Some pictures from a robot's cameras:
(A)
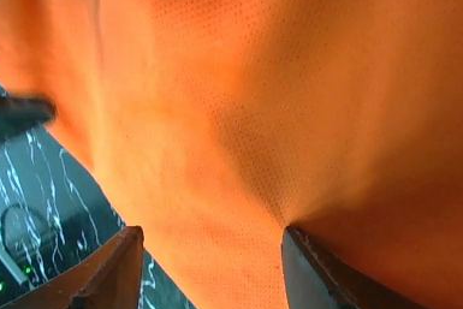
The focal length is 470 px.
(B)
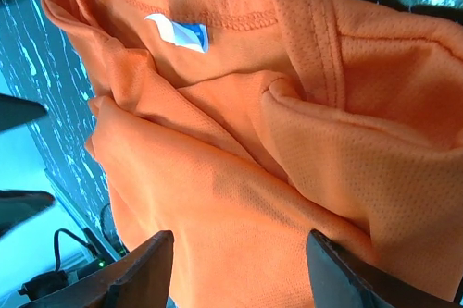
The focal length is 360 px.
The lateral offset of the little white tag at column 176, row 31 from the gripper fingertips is 2.6 cm left.
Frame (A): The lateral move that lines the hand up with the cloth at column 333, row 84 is 2.8 cm right.
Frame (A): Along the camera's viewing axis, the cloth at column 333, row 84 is 10.5 cm out.
